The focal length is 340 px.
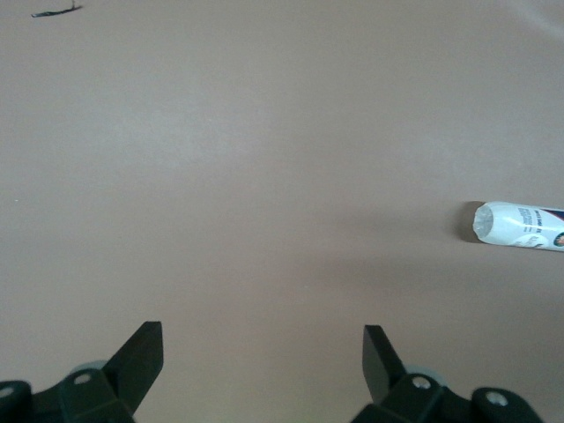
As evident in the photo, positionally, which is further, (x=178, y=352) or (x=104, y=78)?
(x=178, y=352)

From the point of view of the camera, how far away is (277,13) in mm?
584

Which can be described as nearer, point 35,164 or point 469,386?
point 35,164

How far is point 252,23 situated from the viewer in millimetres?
586

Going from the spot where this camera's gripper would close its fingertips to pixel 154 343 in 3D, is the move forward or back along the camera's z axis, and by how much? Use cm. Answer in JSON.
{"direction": "back", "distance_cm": 2.2}

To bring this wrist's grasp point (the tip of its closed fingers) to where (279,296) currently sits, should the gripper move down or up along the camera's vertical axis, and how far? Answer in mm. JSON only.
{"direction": "down", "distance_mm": 91}

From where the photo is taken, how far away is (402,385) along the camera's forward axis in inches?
4.14

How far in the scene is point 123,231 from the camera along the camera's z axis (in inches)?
24.73

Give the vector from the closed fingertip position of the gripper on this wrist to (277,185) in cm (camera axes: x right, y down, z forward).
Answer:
(-0.3, -11.6, 45.6)

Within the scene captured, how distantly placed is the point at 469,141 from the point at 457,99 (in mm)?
78

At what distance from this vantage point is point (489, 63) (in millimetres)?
597

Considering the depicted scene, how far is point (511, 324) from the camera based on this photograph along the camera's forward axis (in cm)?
65.9

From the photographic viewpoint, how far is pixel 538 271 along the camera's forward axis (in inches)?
25.45

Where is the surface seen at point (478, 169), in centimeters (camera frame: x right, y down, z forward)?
(35.6, -8.4, 62.1)

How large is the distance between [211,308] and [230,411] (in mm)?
216

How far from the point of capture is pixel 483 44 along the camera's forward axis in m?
0.59

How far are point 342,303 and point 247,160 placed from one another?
1.054 ft

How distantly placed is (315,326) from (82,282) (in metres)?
0.45

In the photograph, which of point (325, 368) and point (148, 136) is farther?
point (325, 368)

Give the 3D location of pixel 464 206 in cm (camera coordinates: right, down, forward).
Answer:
(33.4, -1.6, 62.9)

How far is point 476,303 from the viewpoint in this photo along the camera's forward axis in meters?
0.65

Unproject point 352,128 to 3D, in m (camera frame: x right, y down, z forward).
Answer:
(0.122, -0.156, 0.609)

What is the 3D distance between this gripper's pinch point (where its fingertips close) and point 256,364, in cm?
55.1

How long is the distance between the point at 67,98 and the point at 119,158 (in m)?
0.14

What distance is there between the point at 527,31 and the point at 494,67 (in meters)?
0.08
